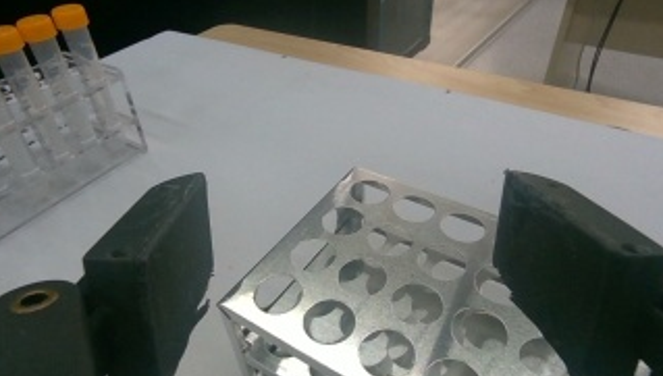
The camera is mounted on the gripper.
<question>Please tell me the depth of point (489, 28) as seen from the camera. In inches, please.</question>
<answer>98.9</answer>
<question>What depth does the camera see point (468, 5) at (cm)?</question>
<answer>281.3</answer>
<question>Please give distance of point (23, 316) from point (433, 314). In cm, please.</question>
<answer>13.0</answer>
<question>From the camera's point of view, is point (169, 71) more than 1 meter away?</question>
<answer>no</answer>
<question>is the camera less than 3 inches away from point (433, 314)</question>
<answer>no</answer>
